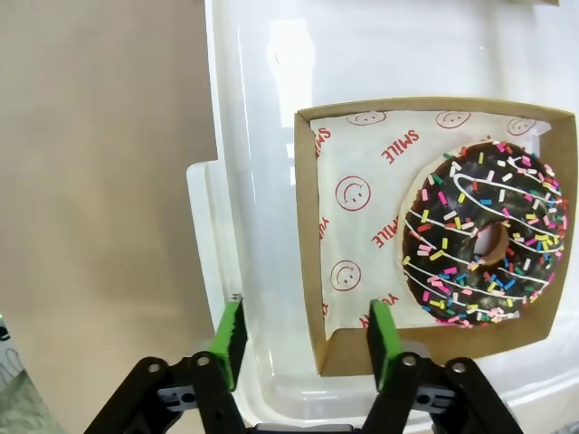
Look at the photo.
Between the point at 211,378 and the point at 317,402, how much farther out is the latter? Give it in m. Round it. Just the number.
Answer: 0.10
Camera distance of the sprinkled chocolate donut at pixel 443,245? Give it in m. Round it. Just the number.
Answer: 0.13
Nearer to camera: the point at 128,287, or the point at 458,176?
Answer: point at 458,176
